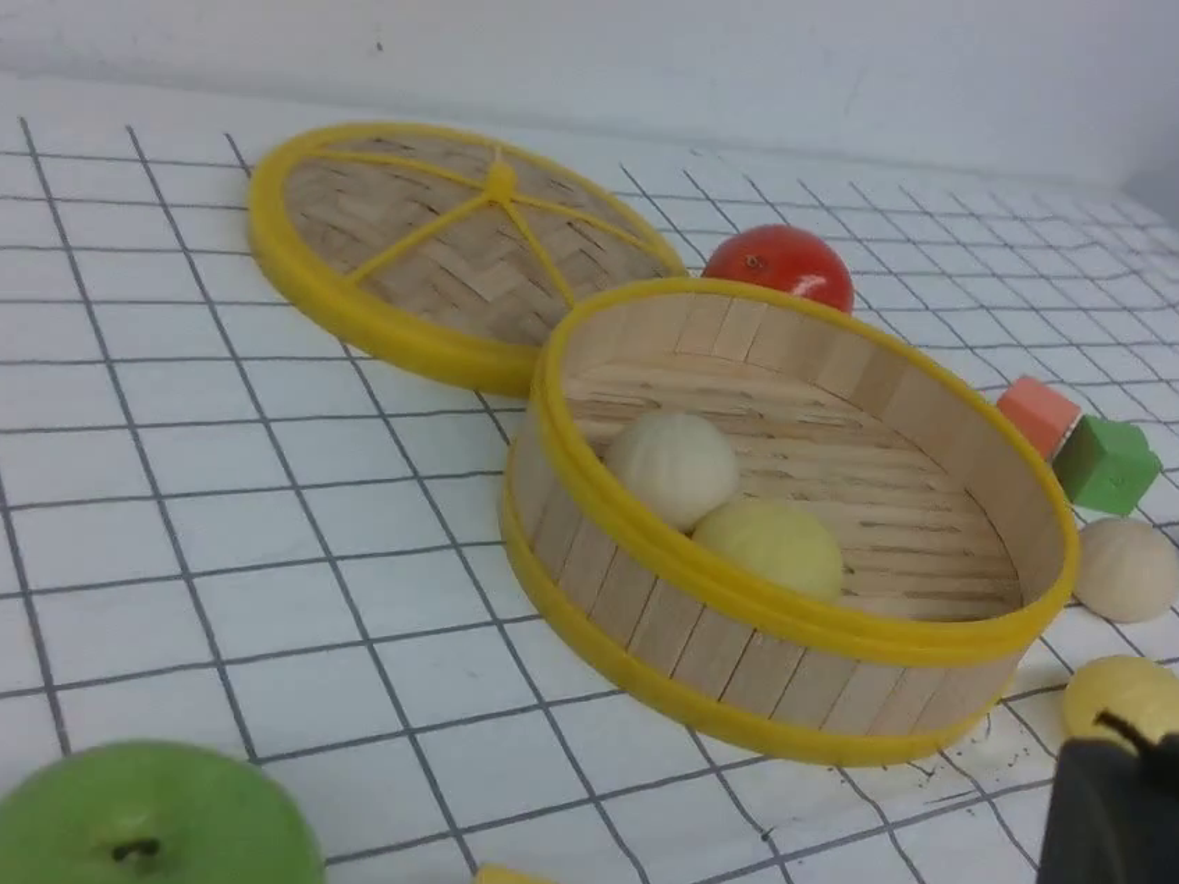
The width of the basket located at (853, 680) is 0.189 m.
